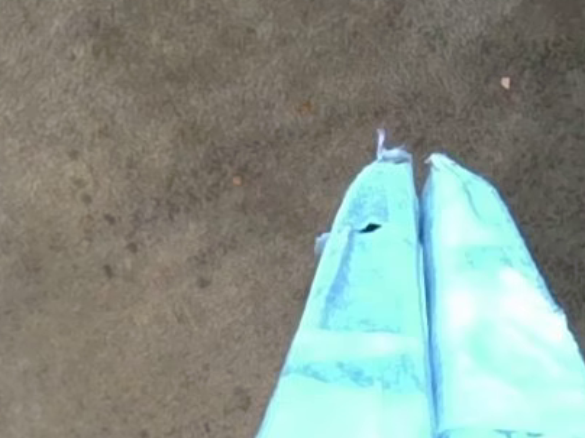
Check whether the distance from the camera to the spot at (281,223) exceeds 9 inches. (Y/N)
Y
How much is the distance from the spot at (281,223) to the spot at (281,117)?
2.4 inches
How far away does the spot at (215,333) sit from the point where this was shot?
21.9 inches
